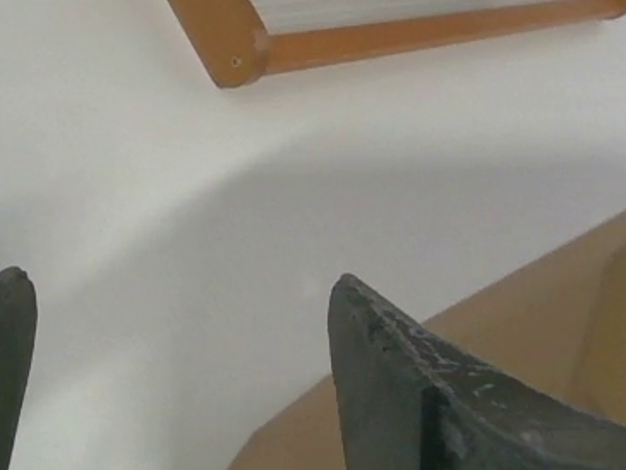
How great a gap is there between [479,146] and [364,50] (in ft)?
0.375

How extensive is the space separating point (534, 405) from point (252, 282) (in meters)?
0.259

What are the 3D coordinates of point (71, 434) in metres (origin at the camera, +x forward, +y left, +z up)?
(0.264, 0.088, -0.073)

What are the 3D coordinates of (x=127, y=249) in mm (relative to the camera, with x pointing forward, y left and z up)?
(312, 80, -6)

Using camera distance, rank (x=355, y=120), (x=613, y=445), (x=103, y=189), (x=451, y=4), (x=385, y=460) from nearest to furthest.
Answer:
1. (x=613, y=445)
2. (x=385, y=460)
3. (x=103, y=189)
4. (x=355, y=120)
5. (x=451, y=4)

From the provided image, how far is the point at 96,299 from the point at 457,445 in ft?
0.777

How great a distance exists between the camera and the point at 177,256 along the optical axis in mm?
325

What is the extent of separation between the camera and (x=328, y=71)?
0.447 metres

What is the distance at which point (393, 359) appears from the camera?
0.103 meters

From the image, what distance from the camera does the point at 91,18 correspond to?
35.4 cm

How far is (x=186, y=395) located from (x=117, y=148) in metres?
0.116

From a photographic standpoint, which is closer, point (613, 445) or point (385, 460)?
point (613, 445)

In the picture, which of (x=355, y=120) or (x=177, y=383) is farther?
(x=355, y=120)

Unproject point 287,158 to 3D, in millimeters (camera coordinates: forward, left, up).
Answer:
(393, 15, 41)

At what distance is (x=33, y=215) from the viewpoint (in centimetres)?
29.1

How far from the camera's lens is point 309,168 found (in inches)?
15.75

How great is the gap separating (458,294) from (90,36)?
24.2cm

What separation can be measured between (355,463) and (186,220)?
0.225 metres

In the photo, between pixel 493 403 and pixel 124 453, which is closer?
pixel 493 403

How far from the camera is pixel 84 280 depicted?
0.293m

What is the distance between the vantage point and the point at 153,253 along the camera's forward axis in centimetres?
31.8

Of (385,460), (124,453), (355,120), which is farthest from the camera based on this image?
(355,120)

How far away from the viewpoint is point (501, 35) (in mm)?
573
